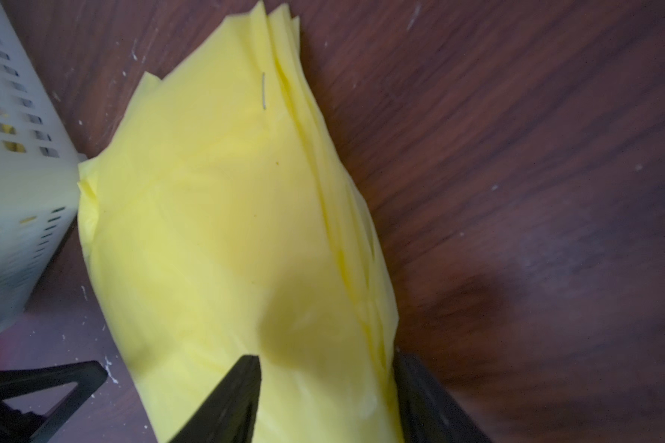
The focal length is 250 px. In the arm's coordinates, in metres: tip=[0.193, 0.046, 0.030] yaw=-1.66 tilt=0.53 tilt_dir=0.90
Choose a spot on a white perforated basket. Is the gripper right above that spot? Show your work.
White perforated basket: at (10, 155)
Going straight down, the gripper lands at: (310, 369)
Gap right in the image: about -0.164 m
Gap up in the image: about 0.077 m
Image right, in the arm's axes = (cos(yaw), sin(yaw)) = (cos(-1.66), sin(-1.66)) = (-0.089, -0.996)
Image up, in the arm's axes = (-sin(yaw), cos(yaw)) = (0.996, -0.089)
Move = gap right * image right + gap up * image up = -0.164 * (-0.089, -0.996) + 0.077 * (0.996, -0.089) = (0.091, 0.156) m
New position = tip + move = (0.193, 0.046) + (0.091, 0.156) = (0.284, 0.202) m
Length of the move = sqrt(0.091^2 + 0.156^2) = 0.181 m
Lined up (within 0.02 m)? 0.181 >= 0.02, so no
